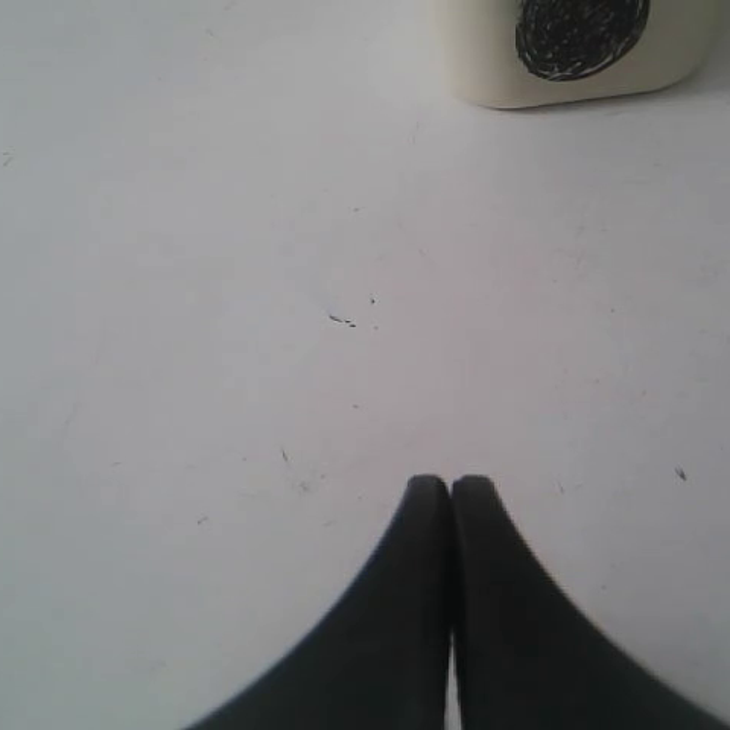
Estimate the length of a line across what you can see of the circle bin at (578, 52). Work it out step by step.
True size ≈ 12.4 cm
Edge pixels: (444, 53), (704, 53)
Size in the image = 704 − 444 = 260 px
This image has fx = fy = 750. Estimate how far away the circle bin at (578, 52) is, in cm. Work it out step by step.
Depth = focal length × true size / size in the image = 750 × 12.4 / 260 = 35.8 cm
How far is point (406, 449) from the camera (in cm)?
27.8
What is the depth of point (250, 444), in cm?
28.5
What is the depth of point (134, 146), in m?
0.399
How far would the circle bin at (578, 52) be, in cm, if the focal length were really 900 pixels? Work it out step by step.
Depth = focal length × true size / size in the image = 900 × 12.4 / 260 = 42.9 cm
